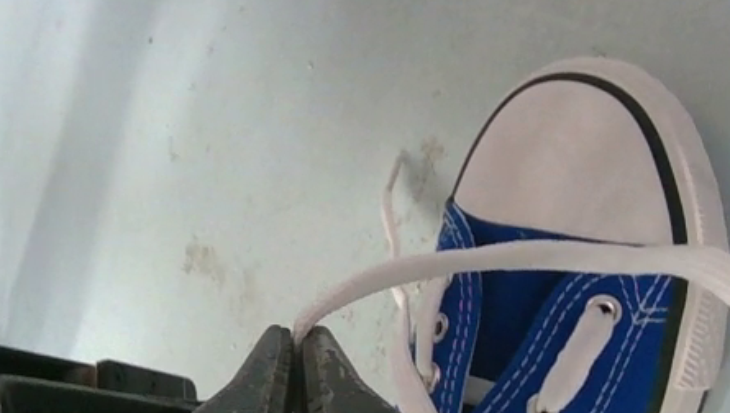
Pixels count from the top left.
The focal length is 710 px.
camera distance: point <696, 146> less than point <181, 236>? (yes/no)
Yes.
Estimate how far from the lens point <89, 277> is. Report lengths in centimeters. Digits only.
43.2
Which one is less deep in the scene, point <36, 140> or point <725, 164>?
point <725, 164>
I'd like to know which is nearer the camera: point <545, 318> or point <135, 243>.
point <545, 318>
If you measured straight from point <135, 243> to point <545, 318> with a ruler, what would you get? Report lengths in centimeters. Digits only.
27.4
